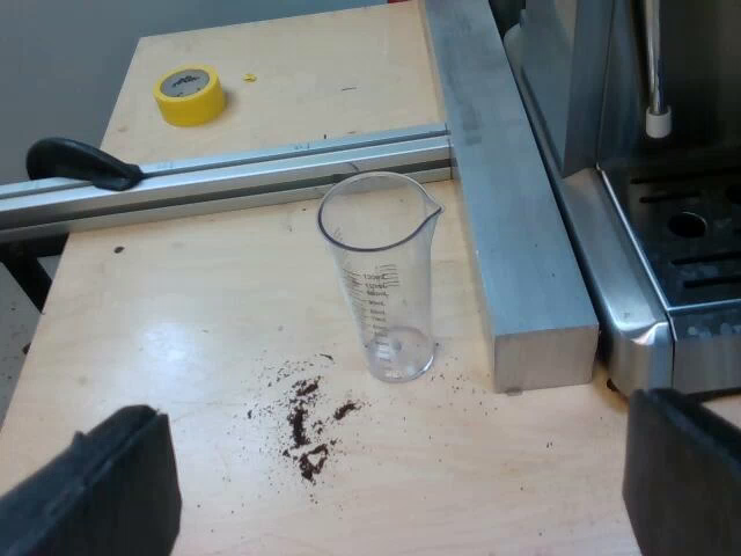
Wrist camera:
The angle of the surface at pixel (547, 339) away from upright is 3°.
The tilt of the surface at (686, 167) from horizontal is 5°.
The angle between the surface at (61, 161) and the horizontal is 75°.
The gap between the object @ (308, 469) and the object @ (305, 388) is 34 millimetres.
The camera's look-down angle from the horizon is 46°.
